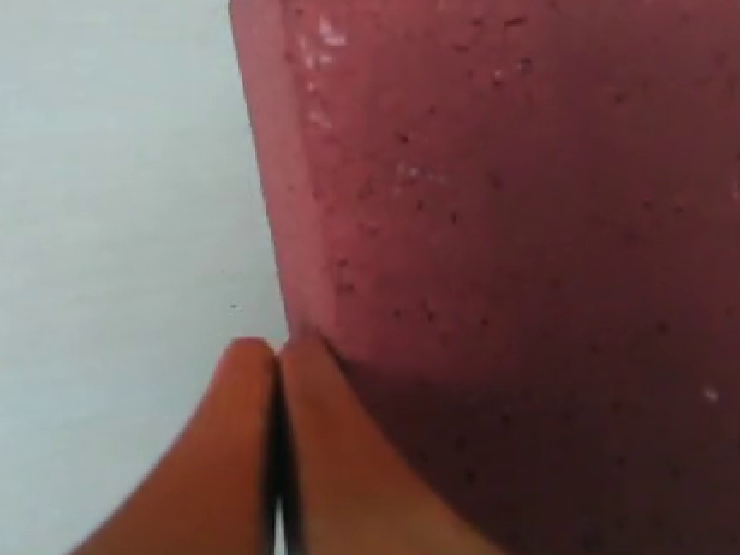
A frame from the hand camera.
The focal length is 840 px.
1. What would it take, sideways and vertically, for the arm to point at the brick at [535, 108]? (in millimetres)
34 mm to the right, 41 mm up
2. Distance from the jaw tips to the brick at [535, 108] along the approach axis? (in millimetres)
8 mm
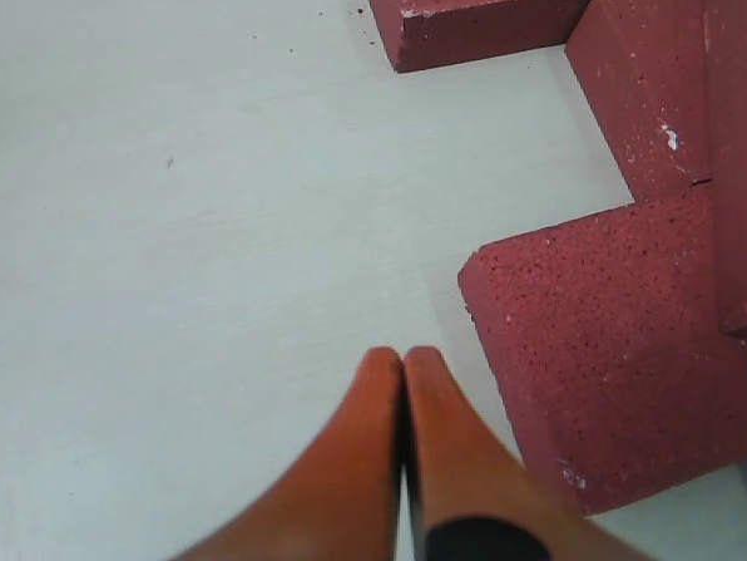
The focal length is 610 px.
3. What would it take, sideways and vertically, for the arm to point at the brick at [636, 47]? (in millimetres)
127 mm to the right, 47 mm up
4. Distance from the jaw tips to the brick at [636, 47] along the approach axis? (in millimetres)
247 mm
